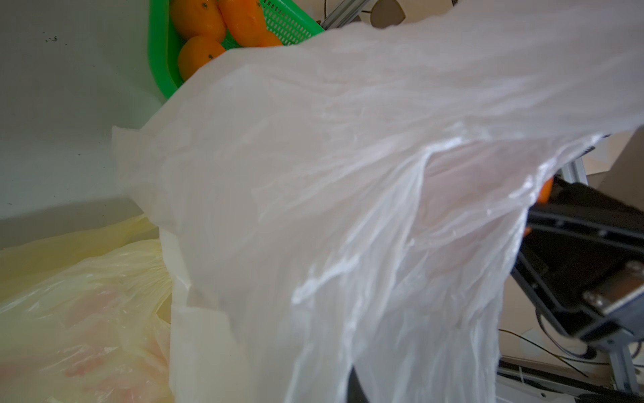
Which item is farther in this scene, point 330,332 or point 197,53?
point 197,53

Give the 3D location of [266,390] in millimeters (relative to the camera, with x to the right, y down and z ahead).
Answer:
(-26, 83, 105)

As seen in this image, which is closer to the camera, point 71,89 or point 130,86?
point 71,89

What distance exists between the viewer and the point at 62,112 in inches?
9.51

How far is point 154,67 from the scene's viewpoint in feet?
0.96

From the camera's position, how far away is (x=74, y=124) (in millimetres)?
246

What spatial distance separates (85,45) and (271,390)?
15.64 inches

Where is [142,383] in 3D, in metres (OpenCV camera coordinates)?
(-0.122, 0.117, 0.152)

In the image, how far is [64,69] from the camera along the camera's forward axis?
0.25 meters

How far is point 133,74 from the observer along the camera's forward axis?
0.965ft

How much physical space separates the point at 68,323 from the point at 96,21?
33.3 cm

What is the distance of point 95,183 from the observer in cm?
24.8

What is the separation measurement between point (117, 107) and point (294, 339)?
1.117ft

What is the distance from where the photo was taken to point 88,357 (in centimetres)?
14.4

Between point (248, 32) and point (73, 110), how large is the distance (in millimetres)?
241

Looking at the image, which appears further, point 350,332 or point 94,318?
point 94,318

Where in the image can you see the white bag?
(348, 209)

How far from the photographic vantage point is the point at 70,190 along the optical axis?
233 mm
